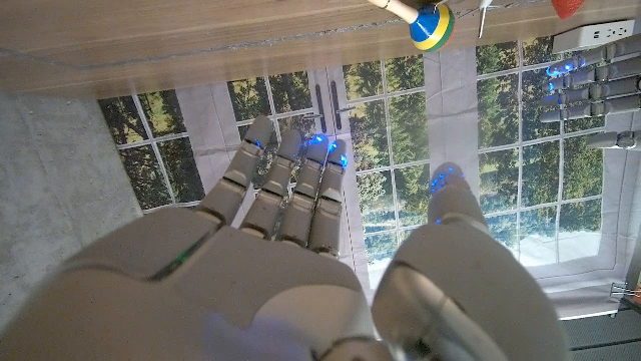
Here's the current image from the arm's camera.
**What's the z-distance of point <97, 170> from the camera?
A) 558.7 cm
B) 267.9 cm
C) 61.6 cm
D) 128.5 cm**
C)

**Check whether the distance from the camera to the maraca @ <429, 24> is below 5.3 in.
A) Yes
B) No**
B)

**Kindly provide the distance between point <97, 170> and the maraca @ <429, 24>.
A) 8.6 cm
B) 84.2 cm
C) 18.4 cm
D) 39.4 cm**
B)

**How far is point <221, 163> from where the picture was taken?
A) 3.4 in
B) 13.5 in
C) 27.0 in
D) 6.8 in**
C)

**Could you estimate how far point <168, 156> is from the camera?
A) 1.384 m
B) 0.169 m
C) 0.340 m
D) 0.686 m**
D)

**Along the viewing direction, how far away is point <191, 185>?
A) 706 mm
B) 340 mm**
A)

